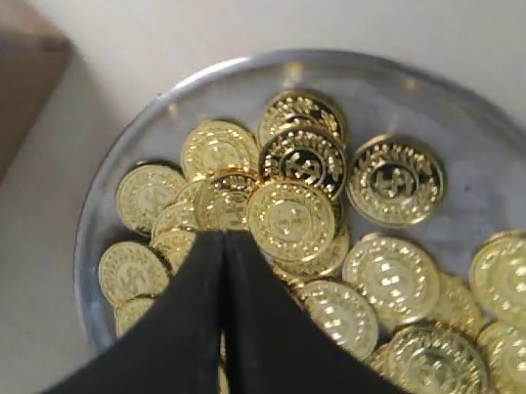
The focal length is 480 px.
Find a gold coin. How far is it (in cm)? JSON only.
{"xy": [396, 184], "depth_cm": 17.7}
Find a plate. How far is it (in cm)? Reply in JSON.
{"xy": [490, 154], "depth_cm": 16.6}
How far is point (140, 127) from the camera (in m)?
0.200
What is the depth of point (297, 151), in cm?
18.5
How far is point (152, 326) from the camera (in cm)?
7.6
